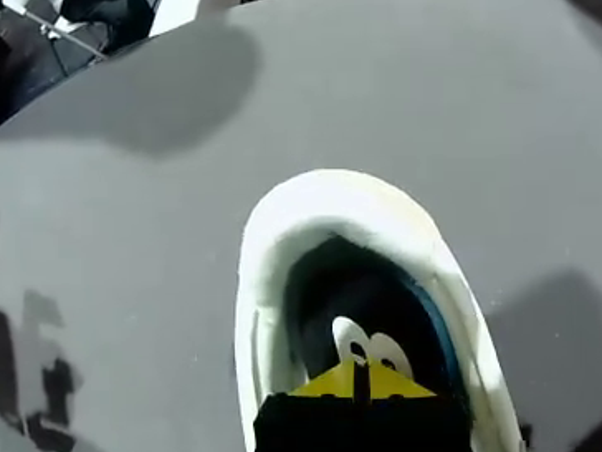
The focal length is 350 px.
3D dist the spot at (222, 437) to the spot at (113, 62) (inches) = 13.3
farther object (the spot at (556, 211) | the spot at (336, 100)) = spot at (336, 100)
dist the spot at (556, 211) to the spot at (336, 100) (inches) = 6.1
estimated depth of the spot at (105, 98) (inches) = 10.8
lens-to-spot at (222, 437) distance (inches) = 6.8
